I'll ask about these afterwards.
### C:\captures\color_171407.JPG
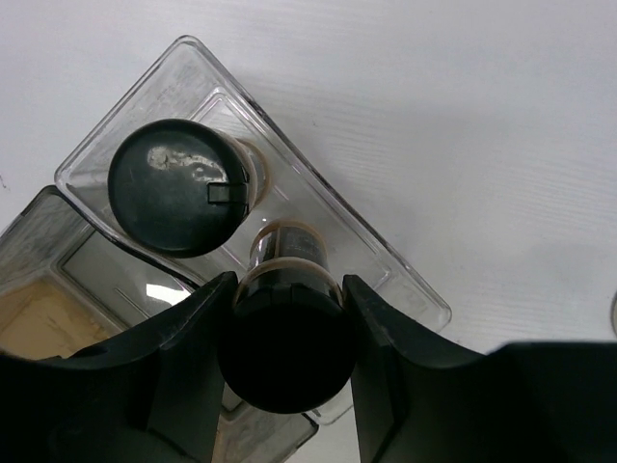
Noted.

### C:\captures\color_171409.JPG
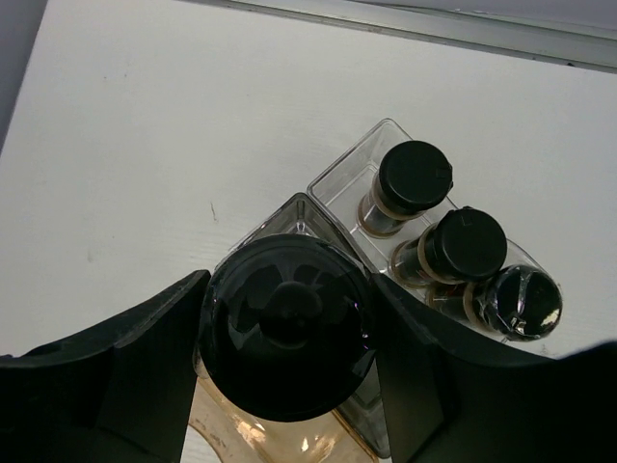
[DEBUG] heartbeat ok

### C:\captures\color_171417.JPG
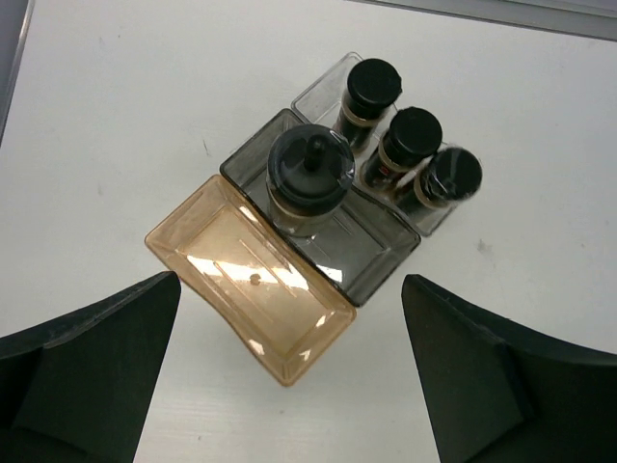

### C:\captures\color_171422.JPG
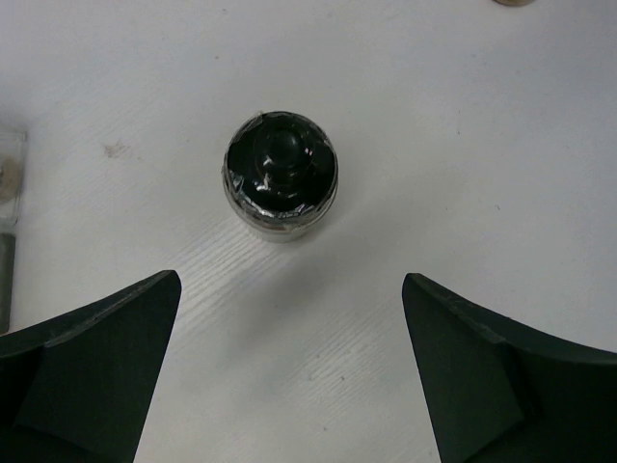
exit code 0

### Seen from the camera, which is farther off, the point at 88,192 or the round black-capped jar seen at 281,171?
the point at 88,192

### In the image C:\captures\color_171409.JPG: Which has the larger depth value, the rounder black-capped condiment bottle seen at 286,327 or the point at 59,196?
the point at 59,196

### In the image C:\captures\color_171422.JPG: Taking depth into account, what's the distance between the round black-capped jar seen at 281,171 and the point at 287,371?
17.1 centimetres

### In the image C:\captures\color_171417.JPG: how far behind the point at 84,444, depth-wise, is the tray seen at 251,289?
26.3 centimetres

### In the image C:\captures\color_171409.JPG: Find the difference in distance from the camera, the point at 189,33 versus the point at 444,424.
27.6 centimetres

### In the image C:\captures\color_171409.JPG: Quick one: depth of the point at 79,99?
33.4 centimetres

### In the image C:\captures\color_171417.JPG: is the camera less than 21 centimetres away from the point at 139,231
nope

